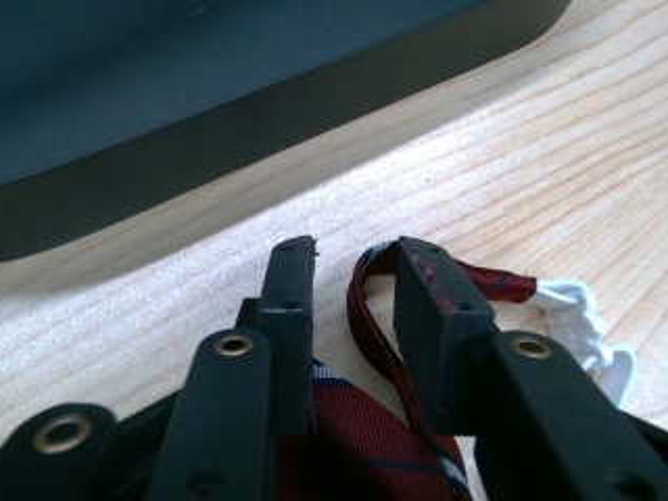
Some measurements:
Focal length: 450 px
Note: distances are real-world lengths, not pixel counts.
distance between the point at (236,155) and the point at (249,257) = 0.027 m
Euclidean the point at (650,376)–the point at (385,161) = 0.088 m
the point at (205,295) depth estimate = 0.111 m
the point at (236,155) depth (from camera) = 0.118 m
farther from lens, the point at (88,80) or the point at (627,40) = the point at (627,40)
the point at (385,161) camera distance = 0.133 m
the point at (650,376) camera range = 0.118 m
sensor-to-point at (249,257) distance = 0.116 m
